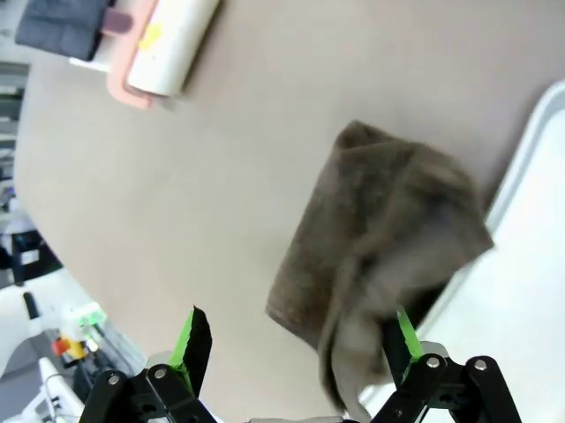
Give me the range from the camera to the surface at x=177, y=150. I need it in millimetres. 305
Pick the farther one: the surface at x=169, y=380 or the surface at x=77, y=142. surface at x=77, y=142
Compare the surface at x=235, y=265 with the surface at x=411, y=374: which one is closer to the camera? surface at x=411, y=374
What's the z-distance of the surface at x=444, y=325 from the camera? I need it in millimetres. 215
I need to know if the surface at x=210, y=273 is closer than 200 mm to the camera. no
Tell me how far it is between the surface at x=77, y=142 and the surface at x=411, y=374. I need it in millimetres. 478
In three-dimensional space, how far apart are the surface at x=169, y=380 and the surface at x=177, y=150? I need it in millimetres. 255
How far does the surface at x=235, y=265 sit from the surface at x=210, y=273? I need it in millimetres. 32
